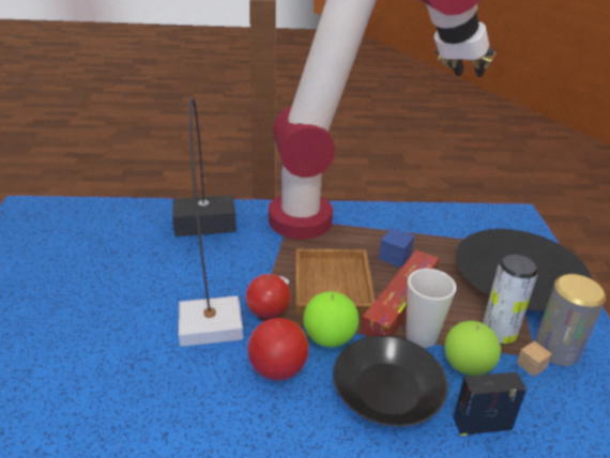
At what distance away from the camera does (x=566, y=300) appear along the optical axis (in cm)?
75.1

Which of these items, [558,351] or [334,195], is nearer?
[558,351]

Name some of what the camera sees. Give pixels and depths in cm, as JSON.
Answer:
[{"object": "block", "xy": [534, 359], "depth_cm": 78.0}, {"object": "can", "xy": [569, 318], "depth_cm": 75.9}, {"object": "box", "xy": [394, 299], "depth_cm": 86.2}]

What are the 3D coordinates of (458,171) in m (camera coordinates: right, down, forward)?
(0.791, -0.295, 2.853)

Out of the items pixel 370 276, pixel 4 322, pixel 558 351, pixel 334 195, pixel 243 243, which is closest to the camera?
pixel 558 351

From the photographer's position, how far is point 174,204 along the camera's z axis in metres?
1.050

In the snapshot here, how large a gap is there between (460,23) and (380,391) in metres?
0.565

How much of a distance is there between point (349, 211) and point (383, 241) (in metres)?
0.175

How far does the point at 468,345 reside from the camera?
755mm

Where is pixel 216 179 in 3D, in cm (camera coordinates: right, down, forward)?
(-42.7, -24.2, 270.9)

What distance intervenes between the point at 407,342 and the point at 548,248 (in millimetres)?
389

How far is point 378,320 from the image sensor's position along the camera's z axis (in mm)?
822

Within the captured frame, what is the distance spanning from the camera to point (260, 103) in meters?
2.093

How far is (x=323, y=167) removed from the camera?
0.977 metres

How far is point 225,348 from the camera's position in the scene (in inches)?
32.36

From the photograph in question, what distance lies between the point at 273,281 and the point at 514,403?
14.52 inches

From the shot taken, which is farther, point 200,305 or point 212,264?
point 212,264

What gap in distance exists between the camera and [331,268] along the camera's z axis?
0.976m
